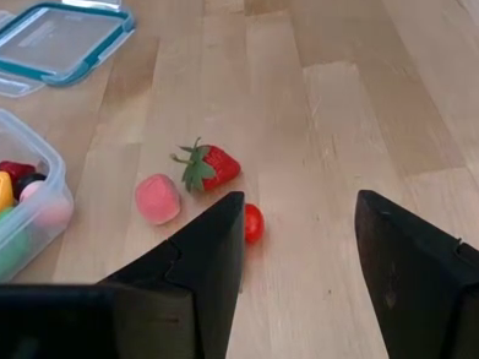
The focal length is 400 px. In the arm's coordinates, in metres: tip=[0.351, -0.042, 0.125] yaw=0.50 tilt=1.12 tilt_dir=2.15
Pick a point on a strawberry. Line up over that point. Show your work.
Strawberry: at (212, 167)
Spot straight below the gripper: (327, 355)
Offset right in the image ~ -0.064 m
Offset up in the image ~ 0.111 m
Image right, in the arm's axes = (cos(yaw), sin(yaw)) = (cos(0.50), sin(0.50)) = (0.878, 0.479)
Image up, in the arm's axes = (-sin(yaw), cos(yaw)) = (-0.479, 0.878)
Move = offset right * image right + offset up * image up = -0.064 * (0.878, 0.479) + 0.111 * (-0.479, 0.878) = (-0.109, 0.067) m
Goal = tip + move = (0.351, -0.042) + (-0.109, 0.067) = (0.242, 0.025) m
Length of the move = sqrt((-0.109)**2 + 0.067**2) = 0.128 m
Already lined up (within 0.02 m)? 0.128 >= 0.02, so no
